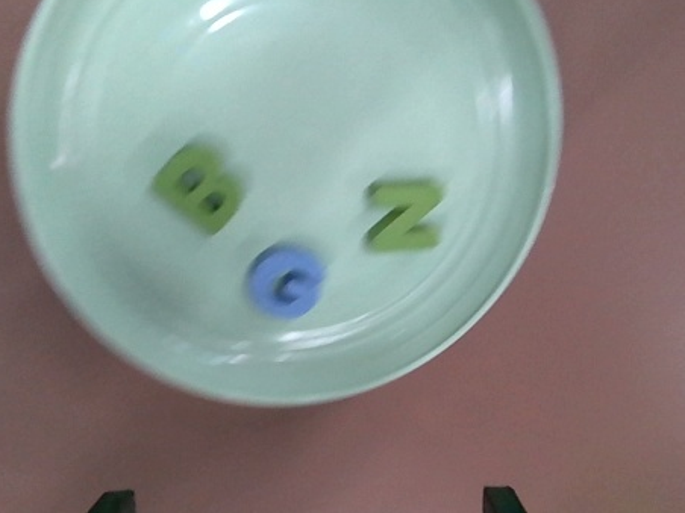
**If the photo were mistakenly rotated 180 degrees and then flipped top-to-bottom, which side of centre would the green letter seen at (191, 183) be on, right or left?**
right

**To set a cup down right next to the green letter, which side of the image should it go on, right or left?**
left

